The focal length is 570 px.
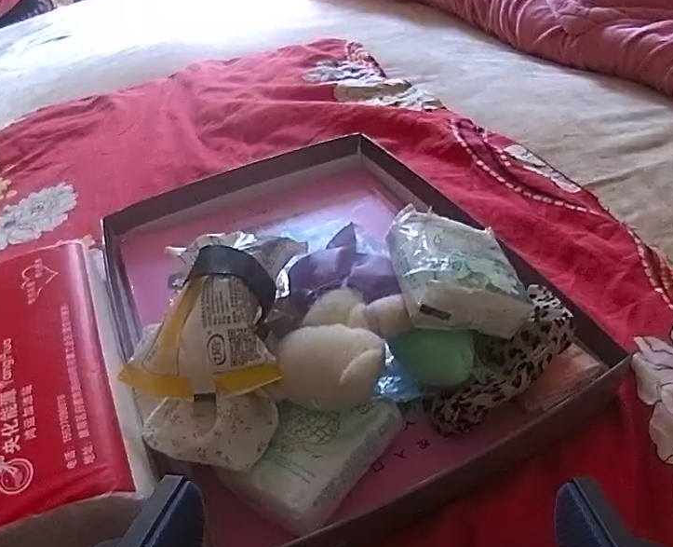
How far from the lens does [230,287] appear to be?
0.239m

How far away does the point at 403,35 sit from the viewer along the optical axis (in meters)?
0.838

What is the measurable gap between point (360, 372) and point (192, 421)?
0.072 meters

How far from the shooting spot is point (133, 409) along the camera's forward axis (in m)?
0.232

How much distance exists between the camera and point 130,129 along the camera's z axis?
64.3cm

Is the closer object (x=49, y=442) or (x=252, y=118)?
(x=49, y=442)

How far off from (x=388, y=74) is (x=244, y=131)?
23.8cm

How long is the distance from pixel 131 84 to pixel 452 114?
0.488 m

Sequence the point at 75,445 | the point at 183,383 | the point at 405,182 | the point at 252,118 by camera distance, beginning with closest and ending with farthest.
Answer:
the point at 75,445 < the point at 183,383 < the point at 405,182 < the point at 252,118

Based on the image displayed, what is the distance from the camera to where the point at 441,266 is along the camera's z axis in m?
0.253

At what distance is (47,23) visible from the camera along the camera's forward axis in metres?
1.406

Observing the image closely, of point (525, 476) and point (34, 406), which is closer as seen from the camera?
point (34, 406)

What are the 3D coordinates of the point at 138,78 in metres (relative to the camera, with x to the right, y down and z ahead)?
(-0.302, -0.298, 0.804)

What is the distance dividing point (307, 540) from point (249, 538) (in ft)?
0.133

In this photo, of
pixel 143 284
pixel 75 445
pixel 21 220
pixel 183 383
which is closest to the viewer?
pixel 75 445

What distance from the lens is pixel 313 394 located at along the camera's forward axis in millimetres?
239

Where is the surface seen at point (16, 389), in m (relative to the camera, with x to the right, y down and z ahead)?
(-0.136, 0.045, 0.212)

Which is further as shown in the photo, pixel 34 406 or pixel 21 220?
pixel 21 220

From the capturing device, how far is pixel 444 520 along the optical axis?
0.238 meters

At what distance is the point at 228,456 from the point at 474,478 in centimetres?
10.7

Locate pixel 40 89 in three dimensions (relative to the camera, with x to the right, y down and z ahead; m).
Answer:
(-0.511, -0.324, 0.863)

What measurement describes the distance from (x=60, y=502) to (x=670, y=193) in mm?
487

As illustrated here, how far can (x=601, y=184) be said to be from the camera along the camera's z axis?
442mm
